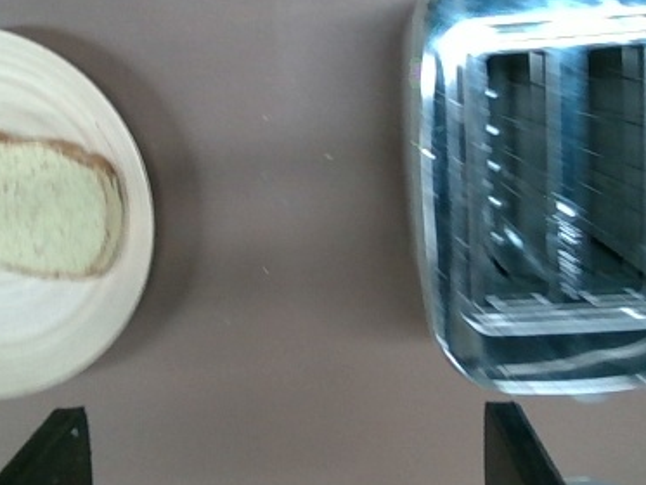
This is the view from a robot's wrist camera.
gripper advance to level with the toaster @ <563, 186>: 207 mm
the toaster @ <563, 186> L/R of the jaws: right
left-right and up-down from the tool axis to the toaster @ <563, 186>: right by 140 mm; up by 28 mm
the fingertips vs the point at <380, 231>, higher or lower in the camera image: lower
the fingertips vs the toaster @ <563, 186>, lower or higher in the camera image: lower
